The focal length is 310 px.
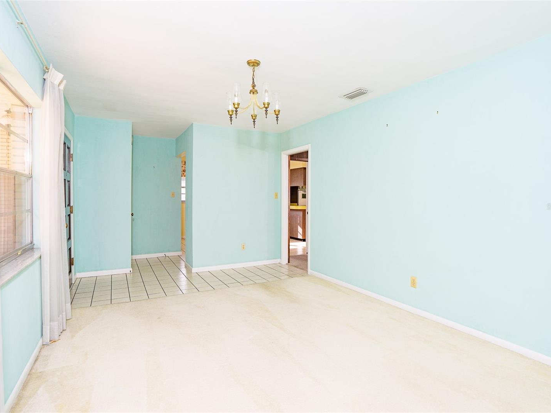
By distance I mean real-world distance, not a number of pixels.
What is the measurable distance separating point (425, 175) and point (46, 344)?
3.93 meters

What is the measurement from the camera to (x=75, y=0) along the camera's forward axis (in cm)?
195

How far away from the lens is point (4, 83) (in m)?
2.13

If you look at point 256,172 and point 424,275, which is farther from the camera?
point 256,172

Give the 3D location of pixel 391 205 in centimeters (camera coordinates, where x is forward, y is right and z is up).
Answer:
(372, 139, 2)

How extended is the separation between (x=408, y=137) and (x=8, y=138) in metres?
3.68

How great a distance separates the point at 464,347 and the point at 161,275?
4243 millimetres

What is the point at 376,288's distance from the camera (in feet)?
12.8

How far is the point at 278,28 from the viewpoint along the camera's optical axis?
228cm

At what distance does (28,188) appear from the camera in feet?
8.61

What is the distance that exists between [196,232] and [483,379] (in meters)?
4.20

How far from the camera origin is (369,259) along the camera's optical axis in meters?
4.00

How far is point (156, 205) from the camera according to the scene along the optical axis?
663cm

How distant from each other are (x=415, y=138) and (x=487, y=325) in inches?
77.1

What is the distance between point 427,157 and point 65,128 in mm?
4506

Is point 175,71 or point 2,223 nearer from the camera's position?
point 2,223

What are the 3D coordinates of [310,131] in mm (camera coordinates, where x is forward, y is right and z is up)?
(5125, 575, 1250)

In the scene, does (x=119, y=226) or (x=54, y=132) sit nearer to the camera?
(x=54, y=132)

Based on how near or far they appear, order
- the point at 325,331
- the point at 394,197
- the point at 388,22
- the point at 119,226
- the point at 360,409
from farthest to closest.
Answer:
the point at 119,226 → the point at 394,197 → the point at 325,331 → the point at 388,22 → the point at 360,409

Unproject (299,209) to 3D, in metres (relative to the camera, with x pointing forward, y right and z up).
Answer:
(8.97, 0.69, -0.07)

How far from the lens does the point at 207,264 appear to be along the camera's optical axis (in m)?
5.33

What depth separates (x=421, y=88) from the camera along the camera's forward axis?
3342 millimetres

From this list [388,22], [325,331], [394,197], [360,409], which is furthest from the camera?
[394,197]
